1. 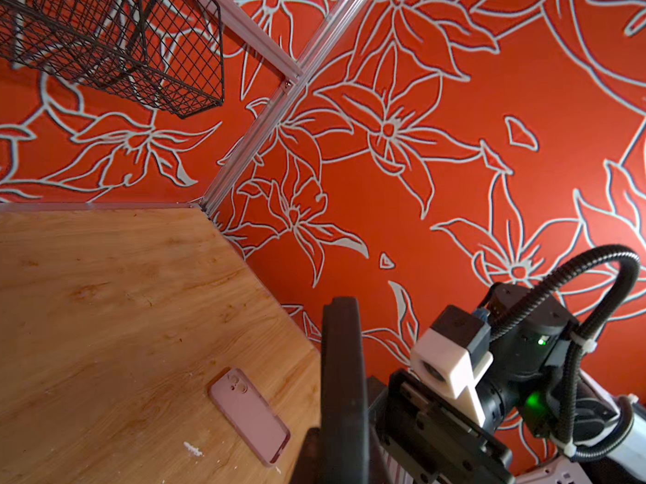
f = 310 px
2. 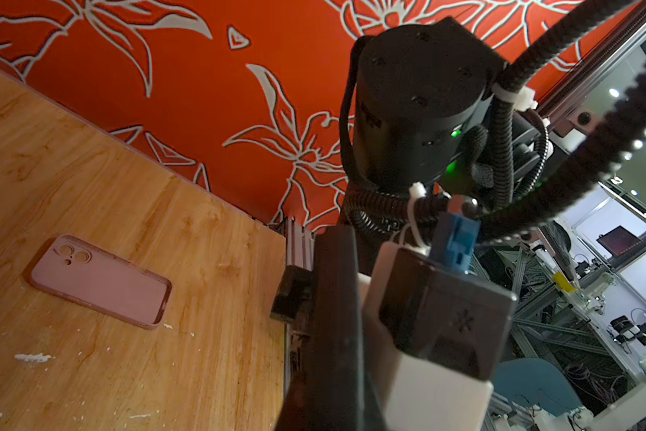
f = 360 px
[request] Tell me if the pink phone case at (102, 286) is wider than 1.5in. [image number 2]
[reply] yes
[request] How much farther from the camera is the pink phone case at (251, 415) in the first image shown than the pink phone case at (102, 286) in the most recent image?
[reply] 2.9in
